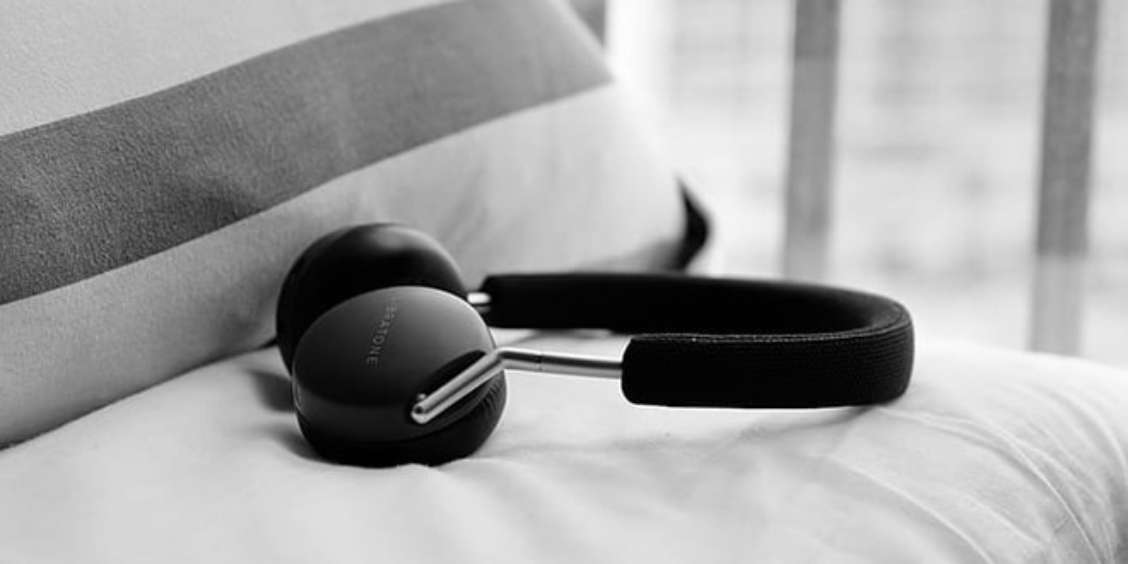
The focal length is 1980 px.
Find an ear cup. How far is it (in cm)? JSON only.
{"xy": [392, 378], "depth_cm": 58.8}
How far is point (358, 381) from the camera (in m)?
0.590
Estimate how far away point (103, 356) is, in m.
0.636
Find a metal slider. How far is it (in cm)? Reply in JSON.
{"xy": [511, 361], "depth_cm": 62.1}
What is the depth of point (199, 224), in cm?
66.4
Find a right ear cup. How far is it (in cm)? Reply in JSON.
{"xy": [358, 274], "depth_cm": 67.5}
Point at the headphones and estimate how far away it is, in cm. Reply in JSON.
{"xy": [452, 368], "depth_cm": 59.5}
